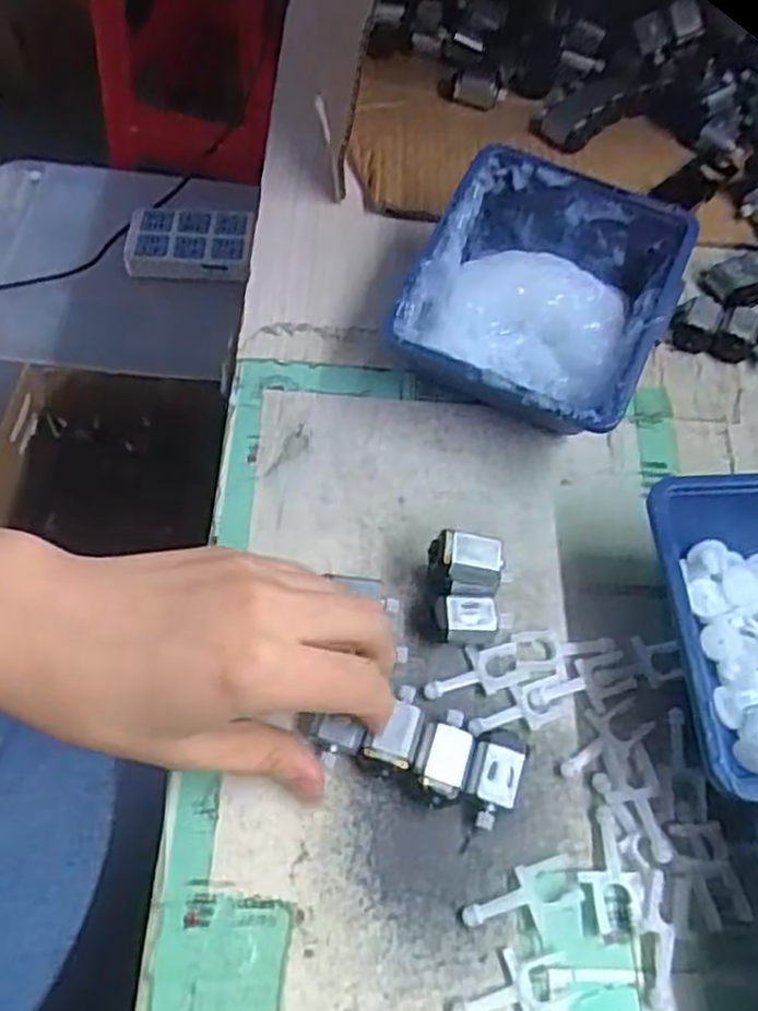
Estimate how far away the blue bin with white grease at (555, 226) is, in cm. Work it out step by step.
Edge pixels: (429, 239), (660, 342)
Real span ≈ 11.9 cm
Span in the image = √((660 - 429)² + (342 - 239)²) = 253 px
Focal length ≈ 800 px
Distance = focal length × real span / span in the image = 800 × 11.9 / 253 = 37.6 cm
